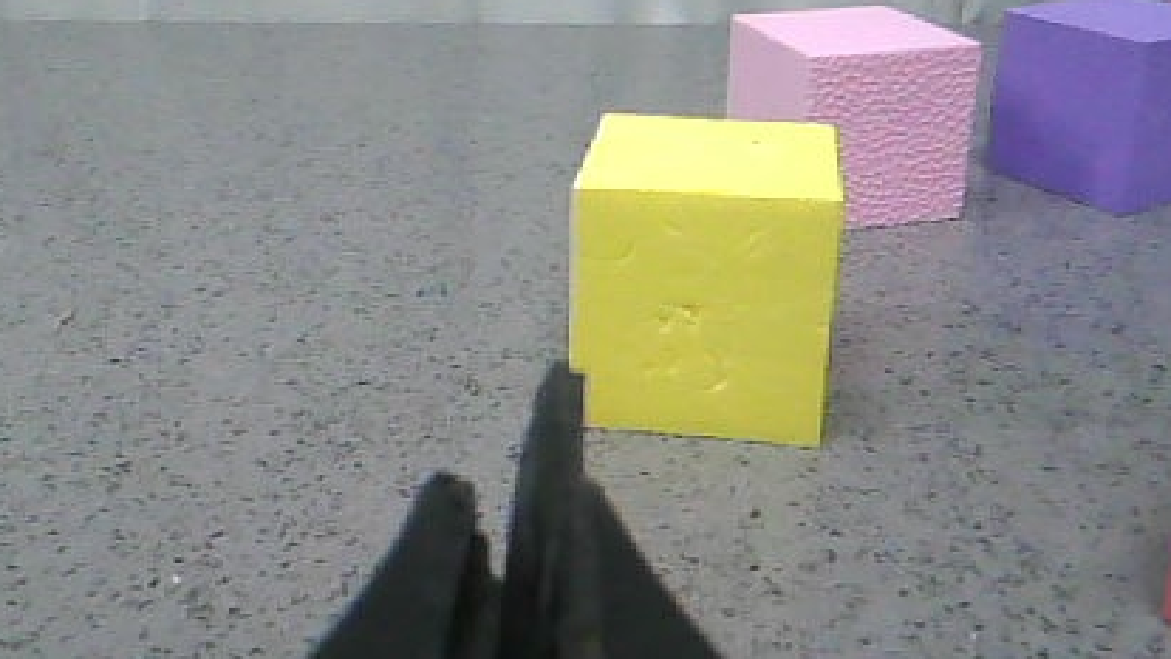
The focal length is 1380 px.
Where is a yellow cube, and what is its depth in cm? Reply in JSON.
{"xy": [708, 219], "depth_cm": 31.1}
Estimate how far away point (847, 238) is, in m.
0.46
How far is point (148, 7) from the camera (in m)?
0.77
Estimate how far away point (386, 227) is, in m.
0.47
